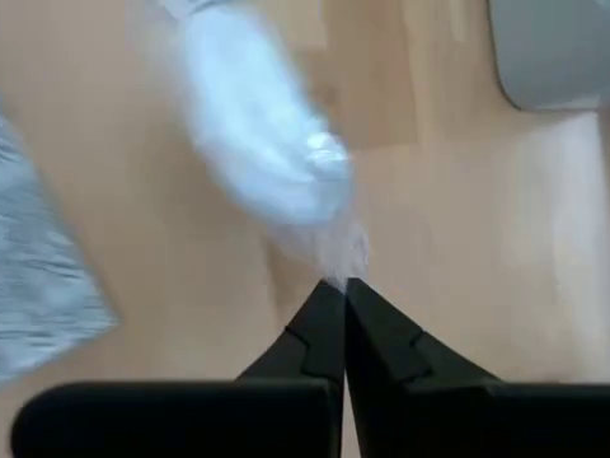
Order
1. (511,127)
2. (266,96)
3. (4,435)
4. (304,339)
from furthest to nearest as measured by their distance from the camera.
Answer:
(511,127) → (266,96) → (4,435) → (304,339)

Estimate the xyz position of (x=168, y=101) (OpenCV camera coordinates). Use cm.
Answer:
(-5.3, -4.9, 16.0)

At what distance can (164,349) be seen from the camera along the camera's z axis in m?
0.156

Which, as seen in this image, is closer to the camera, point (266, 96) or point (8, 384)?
point (8, 384)

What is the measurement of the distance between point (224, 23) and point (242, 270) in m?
0.102

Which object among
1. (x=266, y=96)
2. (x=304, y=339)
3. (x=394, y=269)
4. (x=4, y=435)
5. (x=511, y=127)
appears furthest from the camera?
(x=511, y=127)

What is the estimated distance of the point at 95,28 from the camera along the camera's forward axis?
149 millimetres

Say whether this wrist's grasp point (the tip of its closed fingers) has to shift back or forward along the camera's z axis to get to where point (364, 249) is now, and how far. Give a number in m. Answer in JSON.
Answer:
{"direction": "forward", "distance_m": 0.088}

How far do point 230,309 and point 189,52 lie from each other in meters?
0.104

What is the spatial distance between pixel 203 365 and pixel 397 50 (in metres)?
0.175

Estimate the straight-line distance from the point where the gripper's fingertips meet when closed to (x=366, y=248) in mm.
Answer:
91

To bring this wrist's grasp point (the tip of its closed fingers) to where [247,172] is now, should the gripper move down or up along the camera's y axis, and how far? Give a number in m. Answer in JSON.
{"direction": "up", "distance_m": 0.041}

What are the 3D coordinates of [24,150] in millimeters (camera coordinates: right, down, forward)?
(-95, -26, 138)

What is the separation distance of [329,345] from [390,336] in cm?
1.2

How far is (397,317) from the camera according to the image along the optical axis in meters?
0.081

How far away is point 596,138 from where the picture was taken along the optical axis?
284mm

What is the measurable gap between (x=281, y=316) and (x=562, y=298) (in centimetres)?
19.4

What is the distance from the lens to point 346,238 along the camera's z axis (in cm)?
19.3

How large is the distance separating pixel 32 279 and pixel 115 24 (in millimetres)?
96

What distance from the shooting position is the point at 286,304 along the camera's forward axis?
0.179 meters

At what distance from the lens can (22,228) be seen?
0.137 m

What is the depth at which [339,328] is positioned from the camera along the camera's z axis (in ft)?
0.249

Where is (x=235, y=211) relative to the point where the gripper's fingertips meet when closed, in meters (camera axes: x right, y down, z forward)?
(-0.039, -0.025, 0.061)

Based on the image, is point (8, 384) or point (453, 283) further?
point (453, 283)

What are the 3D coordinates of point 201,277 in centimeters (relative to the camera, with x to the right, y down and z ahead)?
(-4.1, 1.9, 16.3)

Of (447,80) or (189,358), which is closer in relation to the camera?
(189,358)

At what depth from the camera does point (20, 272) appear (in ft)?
0.448
